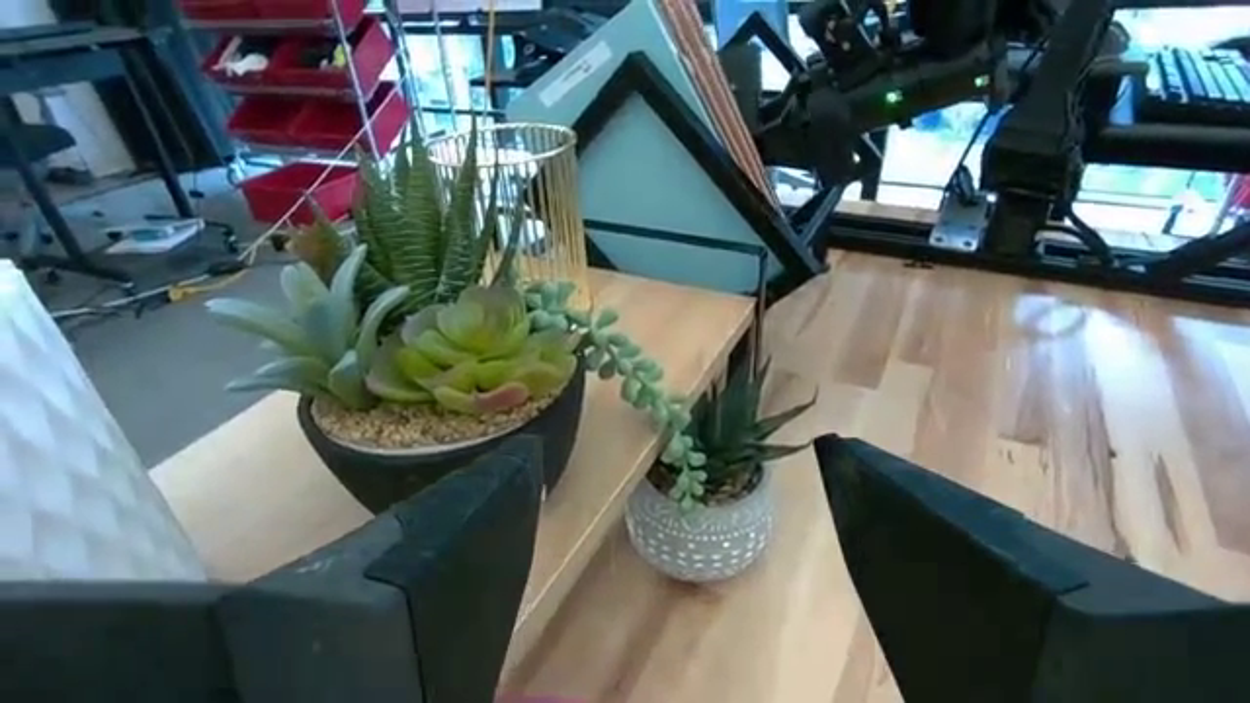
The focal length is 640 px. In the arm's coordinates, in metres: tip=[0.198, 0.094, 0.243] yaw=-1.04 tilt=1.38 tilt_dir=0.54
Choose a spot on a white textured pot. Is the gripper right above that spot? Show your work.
White textured pot: pixel (700, 545)
Where the gripper would land: below the image
Error right in the image ≈ 0.012 m
Error up in the image ≈ 0.178 m
Image right, in the arm's axes = (cos(yaw), sin(yaw)) = (cos(-1.04), sin(-1.04)) = (0.506, -0.862)
Image up, in the arm's axes = (-sin(yaw), cos(yaw)) = (0.862, 0.506)
Move = error right × image right + error up × image up = 0.012 × (0.506, -0.862) + 0.178 × (0.862, 0.506) = (0.160, 0.080) m
Goal = tip + move = (0.198, 0.094) + (0.160, 0.080) = (0.358, 0.174) m
Distance to move = √(0.160² + 0.080²) = 0.179 m
Lined up (within 0.02 m)? 0.179 ≥ 0.02, so no
